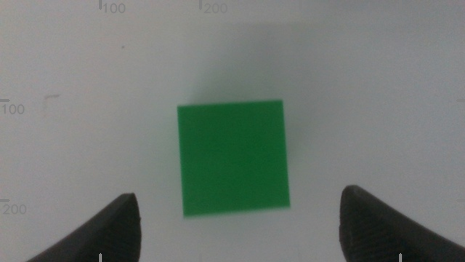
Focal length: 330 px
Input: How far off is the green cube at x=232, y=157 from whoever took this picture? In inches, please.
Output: ~6.0 inches
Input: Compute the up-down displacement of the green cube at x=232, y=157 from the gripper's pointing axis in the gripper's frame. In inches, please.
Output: 0.2 inches up
